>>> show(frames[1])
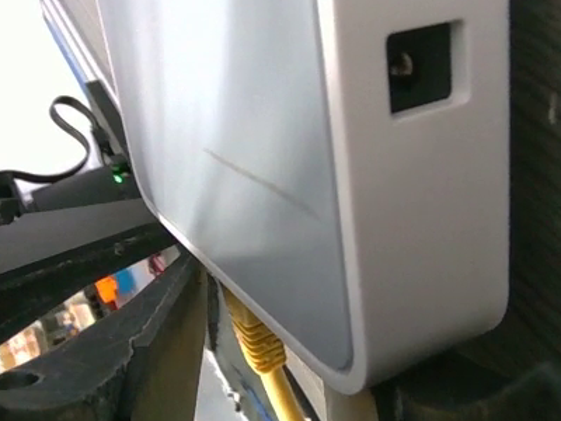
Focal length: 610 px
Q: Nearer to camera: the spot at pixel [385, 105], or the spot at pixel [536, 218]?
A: The spot at pixel [385, 105]
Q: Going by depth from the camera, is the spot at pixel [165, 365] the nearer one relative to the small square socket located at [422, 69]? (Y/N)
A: N
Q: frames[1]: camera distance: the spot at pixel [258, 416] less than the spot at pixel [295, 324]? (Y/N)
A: N
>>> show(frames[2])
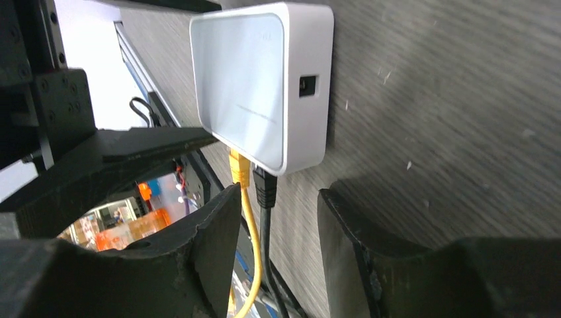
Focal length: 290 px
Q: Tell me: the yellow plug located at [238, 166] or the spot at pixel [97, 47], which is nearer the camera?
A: The yellow plug located at [238, 166]
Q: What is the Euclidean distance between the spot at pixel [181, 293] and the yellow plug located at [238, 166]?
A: 4.6 inches
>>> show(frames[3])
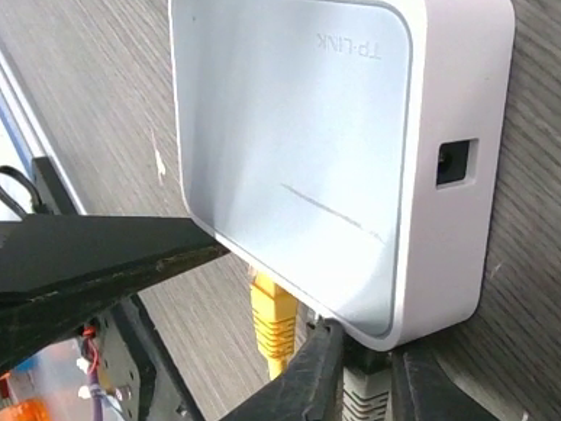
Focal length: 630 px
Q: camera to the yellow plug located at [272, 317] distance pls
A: 7.0 inches
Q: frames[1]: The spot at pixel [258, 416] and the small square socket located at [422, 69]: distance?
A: 11.0 inches
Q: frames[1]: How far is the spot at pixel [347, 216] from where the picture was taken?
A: 2.7 inches
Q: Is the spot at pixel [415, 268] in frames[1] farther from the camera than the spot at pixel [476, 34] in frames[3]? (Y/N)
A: N
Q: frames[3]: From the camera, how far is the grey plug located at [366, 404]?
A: 5.3 inches
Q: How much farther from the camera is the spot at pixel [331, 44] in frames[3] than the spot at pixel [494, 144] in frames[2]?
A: 1.4 inches
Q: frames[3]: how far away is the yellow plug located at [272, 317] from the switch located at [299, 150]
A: 2.5 inches
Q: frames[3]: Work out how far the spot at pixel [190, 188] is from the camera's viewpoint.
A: 7.5 inches
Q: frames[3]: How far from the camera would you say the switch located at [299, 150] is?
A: 5.2 inches
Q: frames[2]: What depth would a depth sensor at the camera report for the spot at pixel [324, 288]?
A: 7.3 inches
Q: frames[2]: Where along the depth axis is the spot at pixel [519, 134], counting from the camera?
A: 2.9 inches
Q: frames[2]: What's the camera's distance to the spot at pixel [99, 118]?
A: 24.6 inches
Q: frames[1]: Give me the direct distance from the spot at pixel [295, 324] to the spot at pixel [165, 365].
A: 0.9 inches
